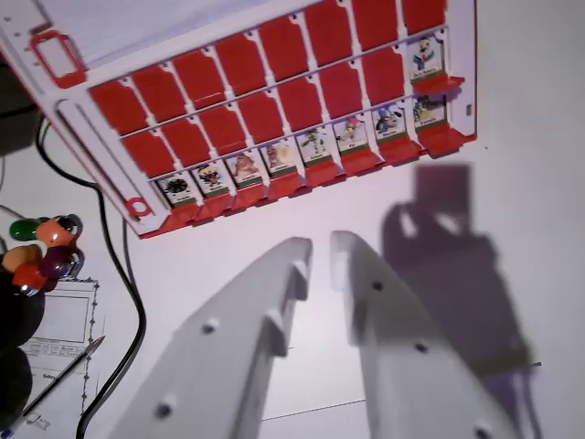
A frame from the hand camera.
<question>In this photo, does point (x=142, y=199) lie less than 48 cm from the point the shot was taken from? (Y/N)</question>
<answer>Y</answer>
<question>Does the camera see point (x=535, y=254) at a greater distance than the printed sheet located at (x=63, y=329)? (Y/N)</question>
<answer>N</answer>
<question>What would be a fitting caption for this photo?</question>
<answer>A gripper reaches over a white table towards a red game board with rows of flaps.</answer>
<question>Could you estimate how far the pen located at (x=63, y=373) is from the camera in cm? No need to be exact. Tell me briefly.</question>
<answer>About 29 cm from the camera.</answer>
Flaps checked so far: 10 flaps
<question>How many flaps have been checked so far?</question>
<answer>So far, 10 flaps have been checked.</answer>
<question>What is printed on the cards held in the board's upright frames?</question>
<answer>small colourful characters</answer>
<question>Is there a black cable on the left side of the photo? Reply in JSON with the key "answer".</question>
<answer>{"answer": "yes"}</answer>
